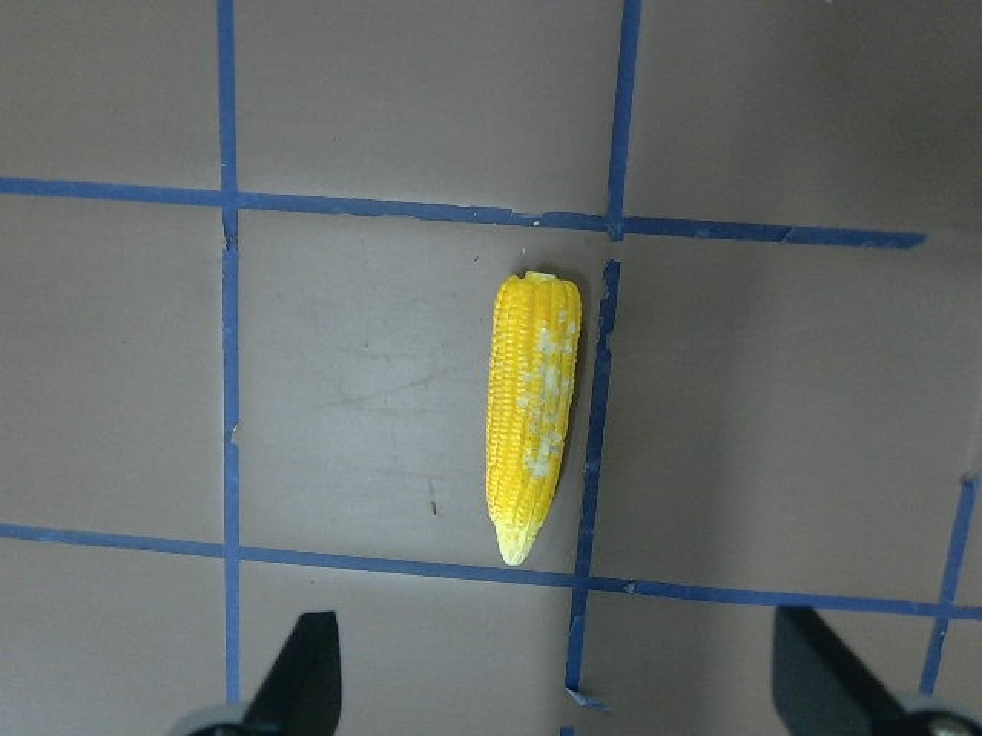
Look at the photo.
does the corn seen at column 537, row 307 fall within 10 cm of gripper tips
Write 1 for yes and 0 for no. 0
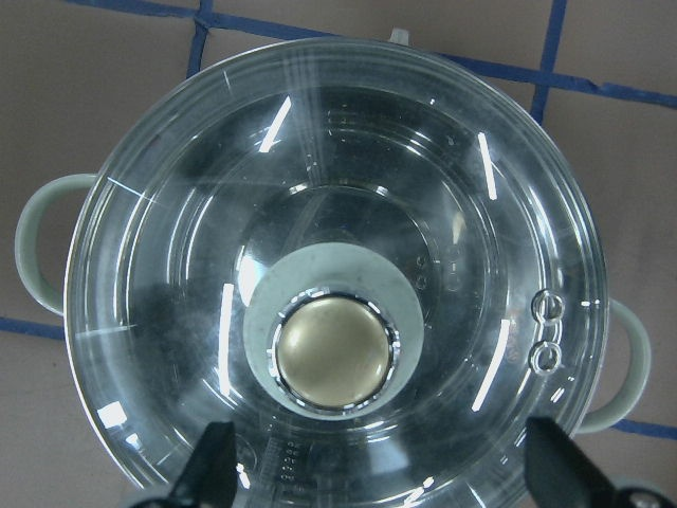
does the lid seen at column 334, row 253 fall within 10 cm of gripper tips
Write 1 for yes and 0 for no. 1
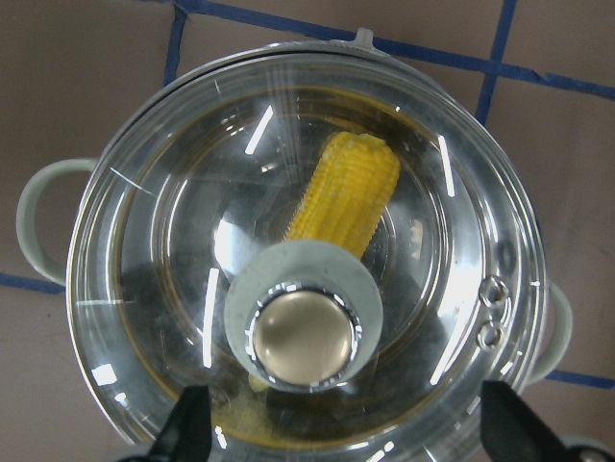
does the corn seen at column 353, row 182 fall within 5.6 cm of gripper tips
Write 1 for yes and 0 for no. 0
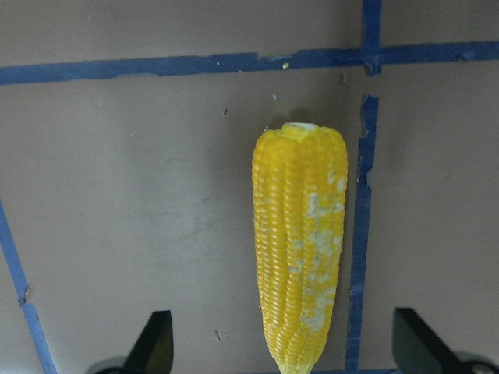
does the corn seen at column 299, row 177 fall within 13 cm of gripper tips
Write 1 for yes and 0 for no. 1
